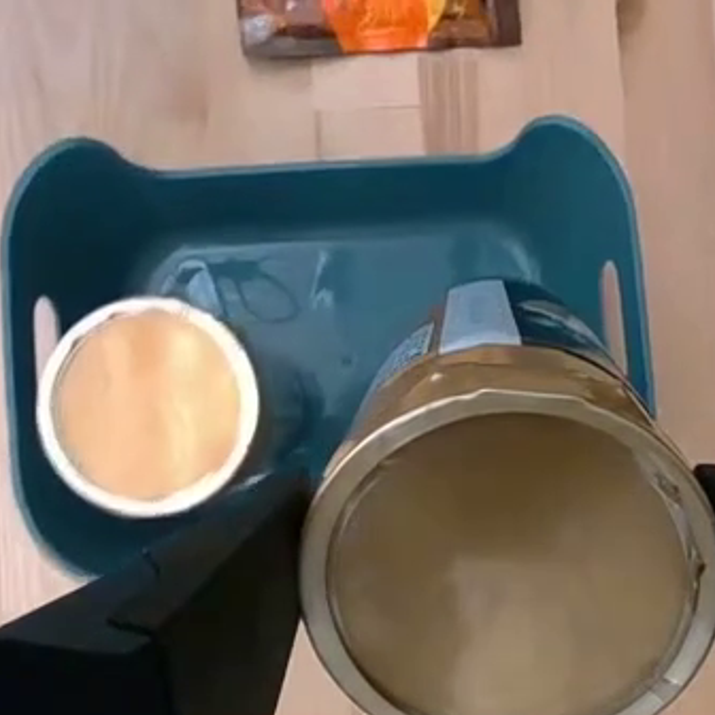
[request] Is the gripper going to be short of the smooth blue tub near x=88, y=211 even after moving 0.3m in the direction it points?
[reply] No.
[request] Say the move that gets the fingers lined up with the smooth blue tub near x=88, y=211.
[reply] Left 0.130m, then up 0.031m.
